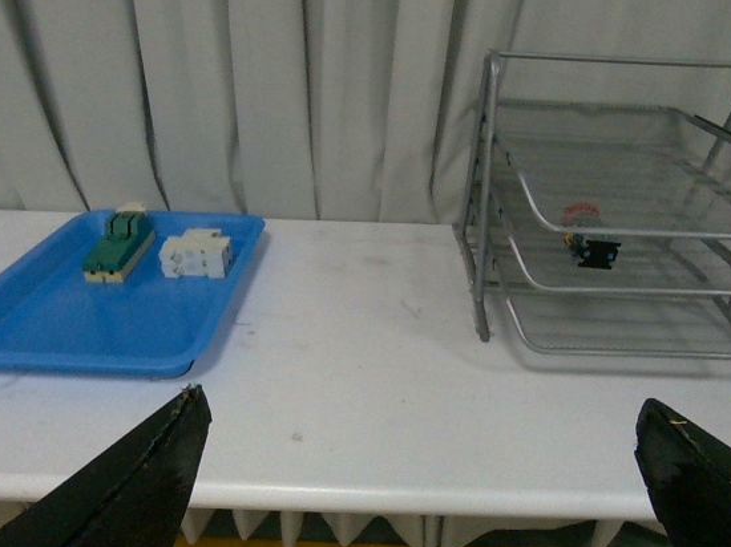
flat blue plastic tray pixel: (x=61, y=321)
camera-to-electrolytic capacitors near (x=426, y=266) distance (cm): no electrolytic capacitors in this image
can see the green-and-beige block: true
distance between the spot at pixel (x=685, y=482) and the white block near (x=198, y=252) (cm): 59.3
